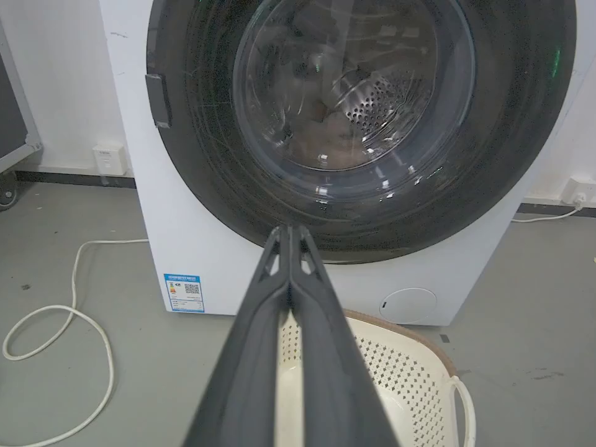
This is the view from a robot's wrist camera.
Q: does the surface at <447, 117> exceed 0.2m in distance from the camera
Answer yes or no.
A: yes
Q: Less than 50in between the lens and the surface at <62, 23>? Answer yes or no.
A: yes
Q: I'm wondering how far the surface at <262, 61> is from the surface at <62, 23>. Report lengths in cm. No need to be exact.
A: 82cm
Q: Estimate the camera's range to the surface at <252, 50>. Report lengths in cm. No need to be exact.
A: 38cm
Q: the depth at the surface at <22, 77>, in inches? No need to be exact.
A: 34in
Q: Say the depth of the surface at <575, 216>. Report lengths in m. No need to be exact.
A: 1.13m
